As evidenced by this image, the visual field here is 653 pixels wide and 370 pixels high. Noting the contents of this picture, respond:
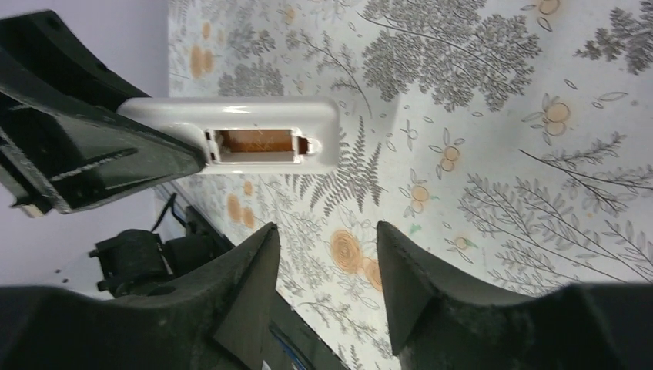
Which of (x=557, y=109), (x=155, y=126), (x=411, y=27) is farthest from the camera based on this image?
(x=411, y=27)

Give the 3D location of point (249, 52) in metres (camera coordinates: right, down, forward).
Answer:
(-0.089, -0.152, 0.370)

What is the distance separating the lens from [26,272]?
0.64m

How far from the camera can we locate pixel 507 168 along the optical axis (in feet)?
0.62

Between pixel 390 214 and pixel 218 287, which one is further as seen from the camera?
pixel 390 214

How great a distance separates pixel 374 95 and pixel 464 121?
0.244ft

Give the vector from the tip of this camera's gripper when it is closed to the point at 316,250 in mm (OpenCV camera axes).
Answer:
(-12, 43, 183)

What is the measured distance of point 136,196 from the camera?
73.4 cm

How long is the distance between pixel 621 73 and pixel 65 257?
0.88 m

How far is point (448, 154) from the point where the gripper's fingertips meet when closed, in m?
0.11

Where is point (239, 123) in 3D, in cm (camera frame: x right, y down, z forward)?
(-5.1, -3.6, 18.6)

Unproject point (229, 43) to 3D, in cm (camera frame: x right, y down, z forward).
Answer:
(-12.2, -17.6, 40.2)

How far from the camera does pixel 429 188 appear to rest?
0.23 meters

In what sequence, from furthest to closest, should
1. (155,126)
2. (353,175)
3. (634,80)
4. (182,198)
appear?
(182,198)
(353,175)
(155,126)
(634,80)

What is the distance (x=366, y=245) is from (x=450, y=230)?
8.1 centimetres

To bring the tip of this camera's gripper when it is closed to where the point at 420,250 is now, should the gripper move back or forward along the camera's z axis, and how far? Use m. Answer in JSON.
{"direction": "back", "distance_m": 0.042}

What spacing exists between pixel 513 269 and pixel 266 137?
0.17m

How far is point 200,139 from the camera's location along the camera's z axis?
19.3 centimetres

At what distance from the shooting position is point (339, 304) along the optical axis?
318 mm

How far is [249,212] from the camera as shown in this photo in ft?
1.40

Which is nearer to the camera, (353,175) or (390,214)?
(390,214)

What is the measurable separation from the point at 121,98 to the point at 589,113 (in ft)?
0.84

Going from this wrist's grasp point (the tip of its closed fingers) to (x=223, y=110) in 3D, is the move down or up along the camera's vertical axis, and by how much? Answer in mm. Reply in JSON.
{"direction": "up", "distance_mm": 62}

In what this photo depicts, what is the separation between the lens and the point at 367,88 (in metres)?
0.25

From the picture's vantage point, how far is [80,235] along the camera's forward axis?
26.82 inches

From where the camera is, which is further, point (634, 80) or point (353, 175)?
point (353, 175)

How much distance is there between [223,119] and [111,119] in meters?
0.06
